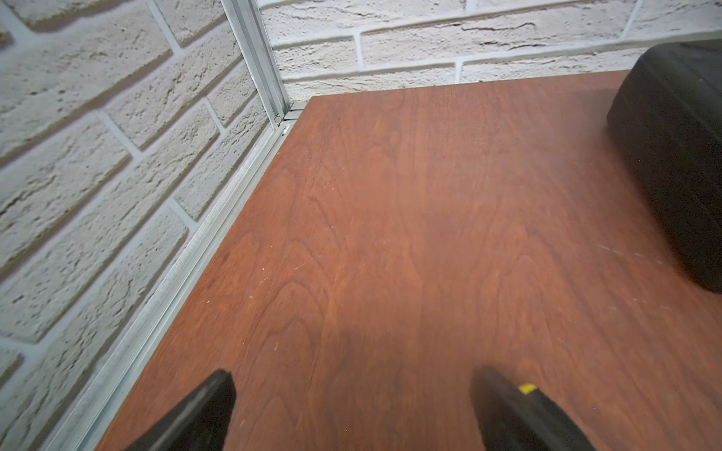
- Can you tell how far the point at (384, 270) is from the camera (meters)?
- 0.196 meters or so.
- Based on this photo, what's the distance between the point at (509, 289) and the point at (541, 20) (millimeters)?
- It comes to 344 millimeters.
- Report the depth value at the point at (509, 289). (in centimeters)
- Depth: 17.0 centimeters.
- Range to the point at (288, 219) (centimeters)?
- 25.4 centimeters, roughly.
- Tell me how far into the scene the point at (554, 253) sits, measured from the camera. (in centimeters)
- Looks like 17.9 centimeters.
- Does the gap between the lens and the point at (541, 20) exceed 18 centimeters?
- Yes
